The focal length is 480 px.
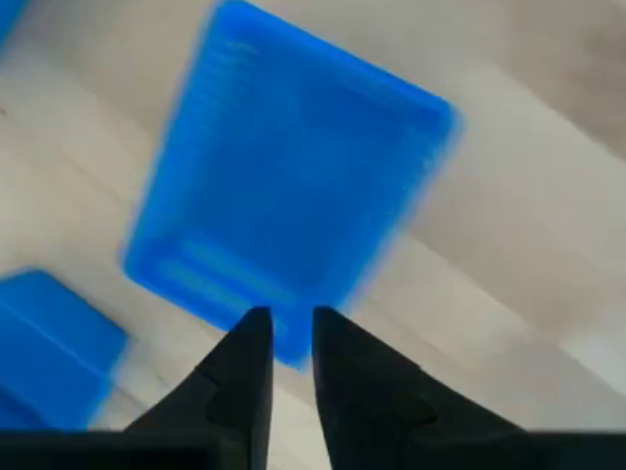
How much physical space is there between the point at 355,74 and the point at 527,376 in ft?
0.71

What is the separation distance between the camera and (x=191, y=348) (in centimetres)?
33.8

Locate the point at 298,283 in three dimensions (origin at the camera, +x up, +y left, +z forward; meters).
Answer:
(-0.030, 0.010, 0.298)

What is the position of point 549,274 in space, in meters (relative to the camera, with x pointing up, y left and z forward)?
(-0.023, -0.134, 0.289)

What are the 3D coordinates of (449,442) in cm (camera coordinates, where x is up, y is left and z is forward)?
(-2.3, -1.5, 5.5)

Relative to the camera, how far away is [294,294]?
29.6 centimetres

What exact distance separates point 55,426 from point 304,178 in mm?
305

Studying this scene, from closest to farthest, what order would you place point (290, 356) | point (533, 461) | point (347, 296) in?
1. point (533, 461)
2. point (290, 356)
3. point (347, 296)

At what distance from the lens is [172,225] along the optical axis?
27.7 centimetres

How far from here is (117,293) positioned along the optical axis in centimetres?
33.2

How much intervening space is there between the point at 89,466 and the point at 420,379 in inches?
1.96

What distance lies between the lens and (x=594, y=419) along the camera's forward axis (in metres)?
0.32

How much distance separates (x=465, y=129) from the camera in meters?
0.27

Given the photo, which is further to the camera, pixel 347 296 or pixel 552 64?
pixel 347 296

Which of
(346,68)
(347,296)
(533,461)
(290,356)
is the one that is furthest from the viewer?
(347,296)

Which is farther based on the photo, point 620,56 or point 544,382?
point 544,382

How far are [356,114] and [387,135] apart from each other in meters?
0.02

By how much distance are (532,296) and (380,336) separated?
92 millimetres

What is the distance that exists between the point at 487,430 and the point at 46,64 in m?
0.32

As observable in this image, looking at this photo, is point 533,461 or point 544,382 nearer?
point 533,461

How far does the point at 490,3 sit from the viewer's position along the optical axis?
0.804 feet

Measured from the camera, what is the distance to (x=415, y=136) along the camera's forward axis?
0.846ft

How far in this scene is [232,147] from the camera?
0.914 feet
